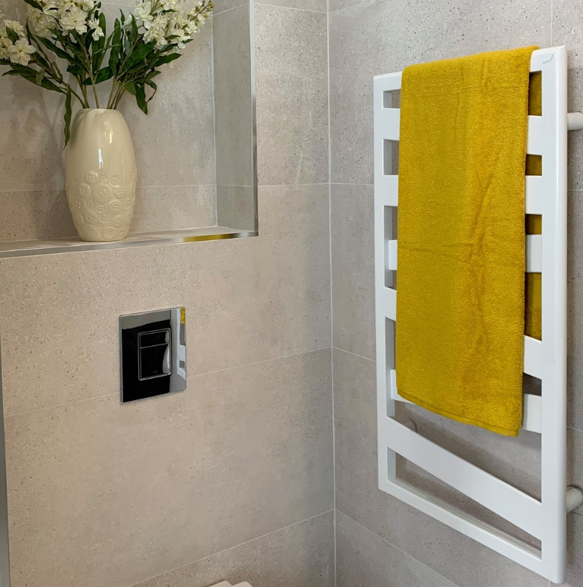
What's the distance from my viewpoint to the cream vase @ (100,174)? Use centimetres. Just the number.
214
What's the range from the camera to the towel rail horizontal bar @ (464,476)? Use centimetres. Just the number.
207
Are the camera and the spot at pixel (106,92) separated by more than 400 cm?
no
How far is the towel rail horizontal bar @ (464,476) to the cream vase @ (100,174)? Use centimetres. Just the number.
99
